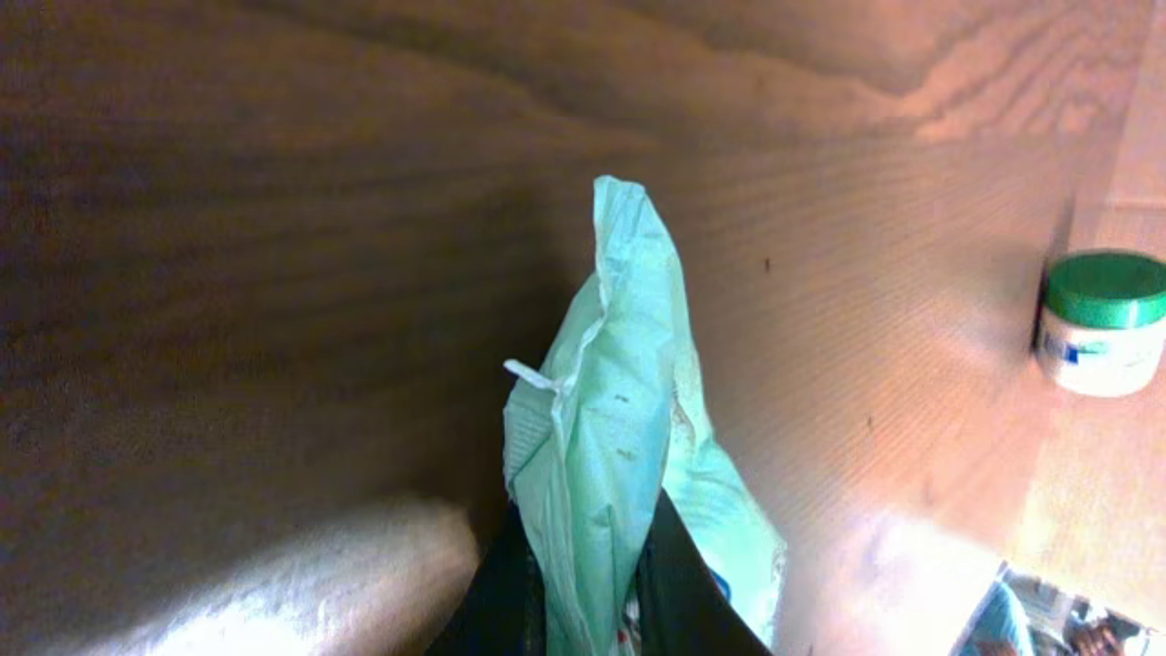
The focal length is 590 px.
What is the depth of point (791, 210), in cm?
16.3
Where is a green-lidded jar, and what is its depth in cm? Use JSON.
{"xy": [1103, 316], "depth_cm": 38.8}
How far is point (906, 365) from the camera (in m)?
0.258
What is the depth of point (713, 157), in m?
0.134
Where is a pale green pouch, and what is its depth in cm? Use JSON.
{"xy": [609, 401], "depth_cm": 8.5}
